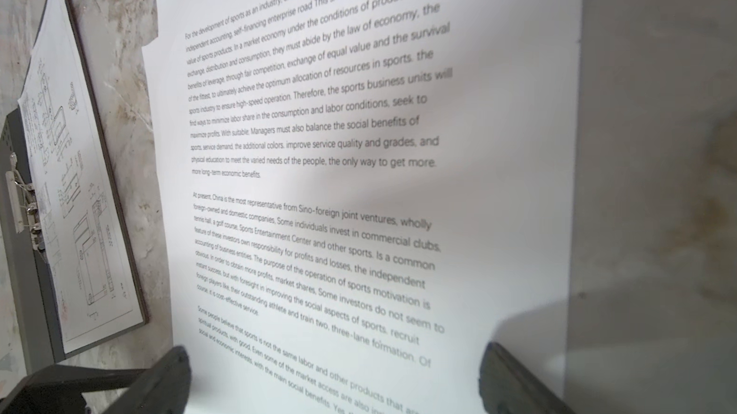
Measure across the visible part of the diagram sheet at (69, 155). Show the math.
Real size ≈ 30.3 cm
Edge pixels: (43, 14), (104, 338)
Size in the image = √((104 − 43)² + (338 − 14)²) = 330 px
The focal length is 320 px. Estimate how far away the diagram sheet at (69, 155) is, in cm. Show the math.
Depth = focal length × real size / size in the image = 320 × 30.3 / 330 = 29.4 cm
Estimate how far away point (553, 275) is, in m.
0.085
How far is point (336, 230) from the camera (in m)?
0.126
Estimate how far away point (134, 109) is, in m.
0.223
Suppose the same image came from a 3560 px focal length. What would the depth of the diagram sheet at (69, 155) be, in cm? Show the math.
Depth = focal length × real size / size in the image = 3560 × 30.3 / 330 = 326.9 cm
